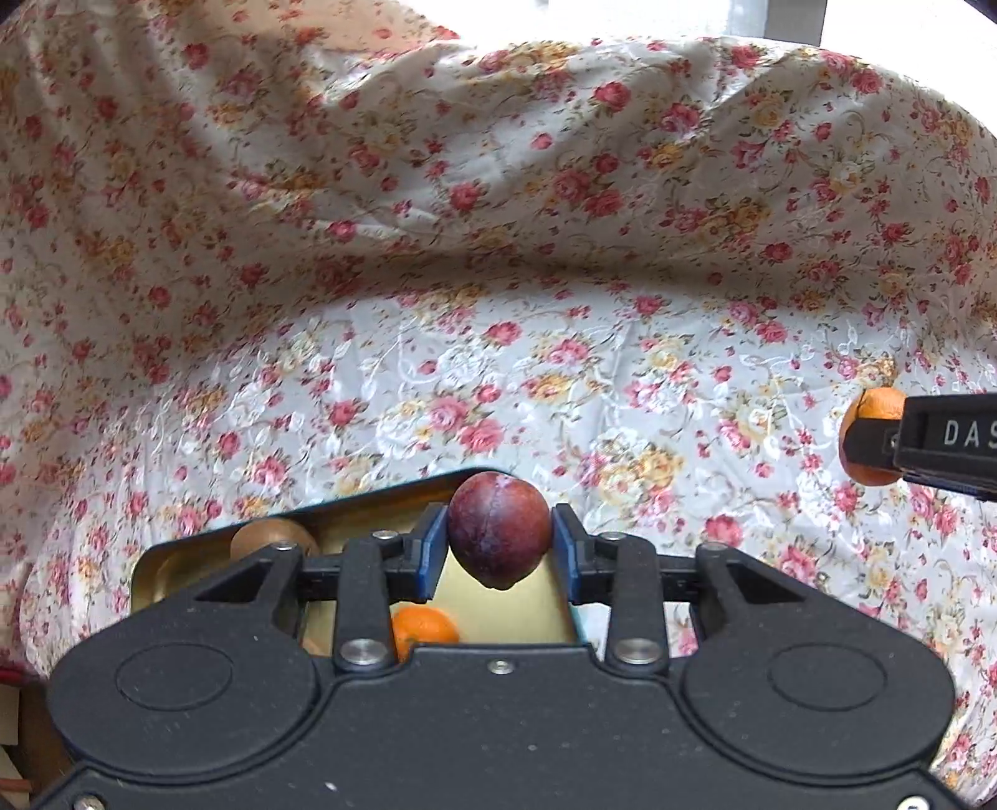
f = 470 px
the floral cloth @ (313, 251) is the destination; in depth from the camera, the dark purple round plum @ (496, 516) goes farther
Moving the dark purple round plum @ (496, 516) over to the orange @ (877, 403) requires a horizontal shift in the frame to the right.
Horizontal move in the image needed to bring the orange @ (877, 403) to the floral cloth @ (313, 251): left.
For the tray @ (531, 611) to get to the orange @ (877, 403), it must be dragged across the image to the right.
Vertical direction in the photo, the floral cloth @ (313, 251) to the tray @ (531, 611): down.
